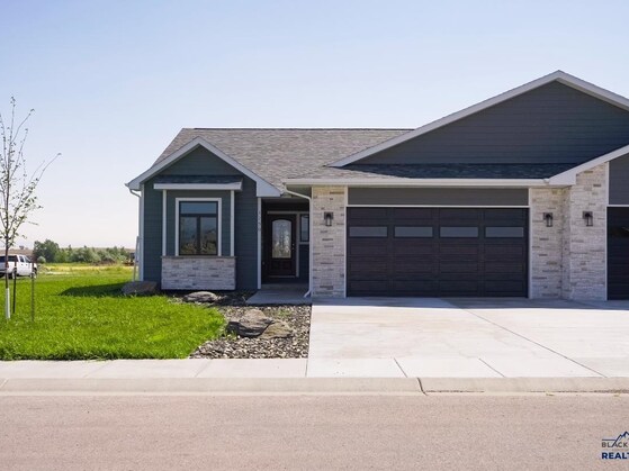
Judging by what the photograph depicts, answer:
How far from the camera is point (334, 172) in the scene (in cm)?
1661

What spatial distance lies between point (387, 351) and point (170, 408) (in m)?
3.88

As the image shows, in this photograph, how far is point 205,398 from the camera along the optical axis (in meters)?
6.93

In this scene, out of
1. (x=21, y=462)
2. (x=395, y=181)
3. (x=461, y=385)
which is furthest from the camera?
(x=395, y=181)

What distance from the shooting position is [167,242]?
61.1ft

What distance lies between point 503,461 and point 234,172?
591 inches

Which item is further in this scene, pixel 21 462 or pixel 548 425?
pixel 548 425

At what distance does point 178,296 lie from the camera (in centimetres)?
1757

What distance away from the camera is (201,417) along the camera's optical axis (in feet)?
20.1

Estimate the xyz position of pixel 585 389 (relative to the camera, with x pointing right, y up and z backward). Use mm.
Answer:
(3284, -1867, -7321)

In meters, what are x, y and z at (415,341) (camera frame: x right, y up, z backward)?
(1.70, -1.78, -10.15)

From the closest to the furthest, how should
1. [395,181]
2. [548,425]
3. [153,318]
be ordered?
[548,425], [153,318], [395,181]

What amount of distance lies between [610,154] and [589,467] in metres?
13.1

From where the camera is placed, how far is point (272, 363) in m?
8.48

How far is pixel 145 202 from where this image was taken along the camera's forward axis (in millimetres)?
18817

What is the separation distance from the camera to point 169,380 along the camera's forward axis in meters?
7.52

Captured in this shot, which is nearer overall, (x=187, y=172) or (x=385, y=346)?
(x=385, y=346)

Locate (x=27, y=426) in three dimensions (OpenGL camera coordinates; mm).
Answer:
(-2776, -1851, -5854)

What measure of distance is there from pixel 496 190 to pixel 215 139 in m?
10.7

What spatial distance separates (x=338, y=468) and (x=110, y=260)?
5440 centimetres

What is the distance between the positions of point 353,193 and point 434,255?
281 centimetres

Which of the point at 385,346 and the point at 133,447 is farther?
the point at 385,346

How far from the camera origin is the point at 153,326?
1135 centimetres
